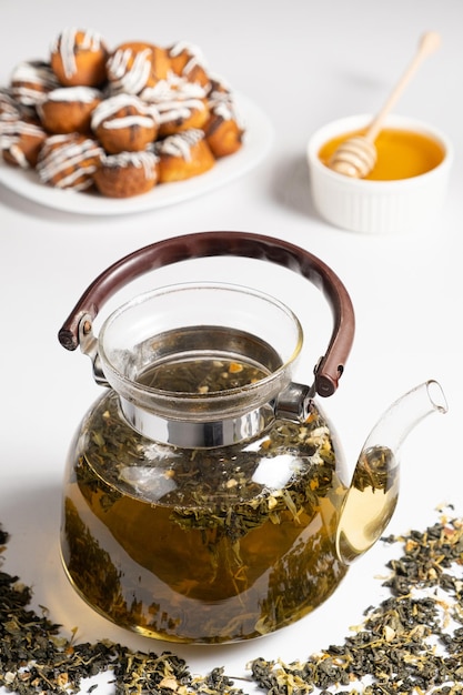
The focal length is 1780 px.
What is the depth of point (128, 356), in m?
0.831
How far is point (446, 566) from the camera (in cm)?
88.0
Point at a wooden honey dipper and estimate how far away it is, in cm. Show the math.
Location: (363, 144)
Opposite edges: (343, 173), (435, 32)
Span in pixels = √((435 - 343)² + (173 - 32)²) = 168 px
Real span ≈ 10.9 cm
Depth = focal length · real span / span in pixels = 1780 · 10.9 / 168 = 115.5 cm
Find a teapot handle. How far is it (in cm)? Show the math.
Location: (227, 248)
Opposite edges: (102, 272), (351, 303)
Span in pixels = √((351 - 102)² + (303 - 272)²) = 251 px
Real span ≈ 11.6 cm
Depth = focal length · real span / span in pixels = 1780 · 11.6 / 251 = 82.3 cm
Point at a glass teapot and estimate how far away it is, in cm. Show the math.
Location: (219, 452)
Opposite edges: (215, 642), (219, 232)
Span in pixels = √((219 - 215)² + (642 - 232)²) = 410 px
Real span ≈ 18.7 cm
Depth = focal length · real span / span in pixels = 1780 · 18.7 / 410 = 81.2 cm
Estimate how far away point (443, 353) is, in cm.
102.7
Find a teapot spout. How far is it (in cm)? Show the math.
Location: (381, 471)
Opposite edges: (341, 560), (430, 380)
Span in pixels = √((430 - 341)² + (560 - 380)²) = 201 px
Real span ≈ 9.2 cm
Depth = focal length · real span / span in pixels = 1780 · 9.2 / 201 = 81.5 cm
